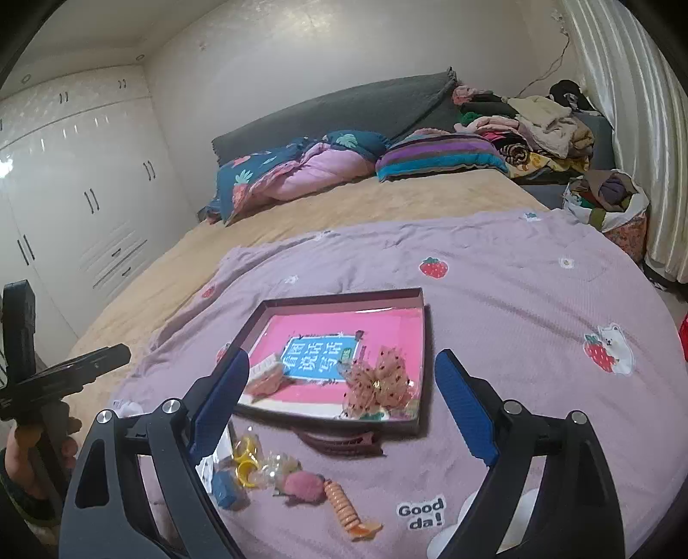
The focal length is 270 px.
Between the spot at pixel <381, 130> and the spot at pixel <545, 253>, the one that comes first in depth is the spot at pixel <545, 253>.
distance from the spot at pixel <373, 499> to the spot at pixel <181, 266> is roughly 116.6 cm
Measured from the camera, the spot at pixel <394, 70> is 156.8 cm away.
